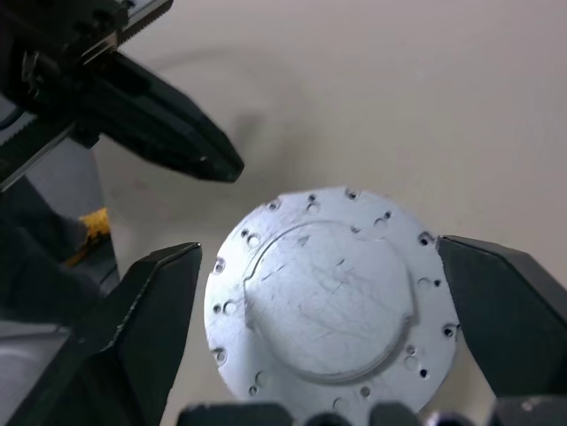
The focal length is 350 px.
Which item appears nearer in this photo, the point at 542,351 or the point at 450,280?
the point at 542,351

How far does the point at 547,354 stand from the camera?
2.44 inches

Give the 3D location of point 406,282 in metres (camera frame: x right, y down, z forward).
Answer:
(0.038, 0.021, 0.105)

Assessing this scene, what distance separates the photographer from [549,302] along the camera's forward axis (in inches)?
2.46

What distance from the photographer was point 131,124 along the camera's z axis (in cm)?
13.6

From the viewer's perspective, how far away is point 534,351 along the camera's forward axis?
0.210 feet

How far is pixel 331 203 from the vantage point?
0.402 feet

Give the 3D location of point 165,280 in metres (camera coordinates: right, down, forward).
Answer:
(-0.024, 0.014, 0.074)

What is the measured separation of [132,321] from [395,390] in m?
0.07

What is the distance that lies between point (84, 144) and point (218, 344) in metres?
0.12

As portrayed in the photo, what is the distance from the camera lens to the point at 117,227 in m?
0.20

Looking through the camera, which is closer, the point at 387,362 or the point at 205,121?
the point at 387,362

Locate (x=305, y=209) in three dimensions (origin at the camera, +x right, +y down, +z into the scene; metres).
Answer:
(0.009, -0.001, 0.125)

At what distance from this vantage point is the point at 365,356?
3.96 inches

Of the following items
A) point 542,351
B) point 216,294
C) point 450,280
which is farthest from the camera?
point 216,294

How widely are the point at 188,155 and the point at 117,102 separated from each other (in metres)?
0.03

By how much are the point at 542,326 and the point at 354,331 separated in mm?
51

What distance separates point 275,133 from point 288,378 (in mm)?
135

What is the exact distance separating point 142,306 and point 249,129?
0.16 m

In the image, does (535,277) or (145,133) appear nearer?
(535,277)

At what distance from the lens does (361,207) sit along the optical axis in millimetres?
119

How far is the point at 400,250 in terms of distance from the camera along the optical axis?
0.11 m

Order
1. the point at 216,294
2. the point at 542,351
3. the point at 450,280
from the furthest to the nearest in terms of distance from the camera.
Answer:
the point at 216,294
the point at 450,280
the point at 542,351
